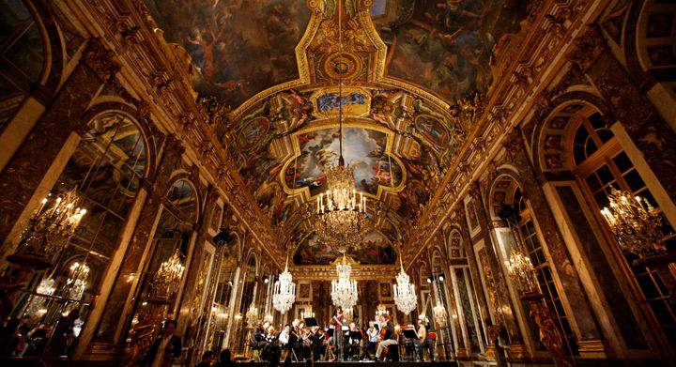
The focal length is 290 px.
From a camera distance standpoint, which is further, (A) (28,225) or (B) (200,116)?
(B) (200,116)

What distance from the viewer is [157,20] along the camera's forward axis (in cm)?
593

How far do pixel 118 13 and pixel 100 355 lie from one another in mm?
5499

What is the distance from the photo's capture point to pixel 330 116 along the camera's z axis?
37.4 ft

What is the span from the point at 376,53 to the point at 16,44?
24.5ft

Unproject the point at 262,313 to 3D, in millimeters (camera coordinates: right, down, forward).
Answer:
(-3479, 5965, 13555)

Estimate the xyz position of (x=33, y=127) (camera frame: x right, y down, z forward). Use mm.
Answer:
(-3779, -699, 3652)

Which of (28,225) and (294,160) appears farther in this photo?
(294,160)

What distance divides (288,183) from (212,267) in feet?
21.4

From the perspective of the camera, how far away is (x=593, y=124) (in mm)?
5258

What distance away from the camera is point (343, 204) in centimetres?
757

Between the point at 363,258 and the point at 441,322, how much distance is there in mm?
9865

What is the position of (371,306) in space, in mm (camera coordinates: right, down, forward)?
(2165, 7989, 19125)

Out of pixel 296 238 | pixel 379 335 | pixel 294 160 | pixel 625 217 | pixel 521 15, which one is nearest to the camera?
pixel 625 217

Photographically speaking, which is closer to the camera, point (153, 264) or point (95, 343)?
point (95, 343)

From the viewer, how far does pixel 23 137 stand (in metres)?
3.55

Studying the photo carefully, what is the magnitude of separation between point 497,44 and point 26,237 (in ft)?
29.8

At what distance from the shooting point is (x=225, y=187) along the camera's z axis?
9.55m

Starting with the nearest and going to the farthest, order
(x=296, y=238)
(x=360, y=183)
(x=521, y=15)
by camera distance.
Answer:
(x=521, y=15) < (x=360, y=183) < (x=296, y=238)

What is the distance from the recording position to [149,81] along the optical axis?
5.86 metres

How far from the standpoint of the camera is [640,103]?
12.1 feet

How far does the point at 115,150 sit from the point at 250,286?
8.73 metres

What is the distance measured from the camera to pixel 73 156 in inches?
190
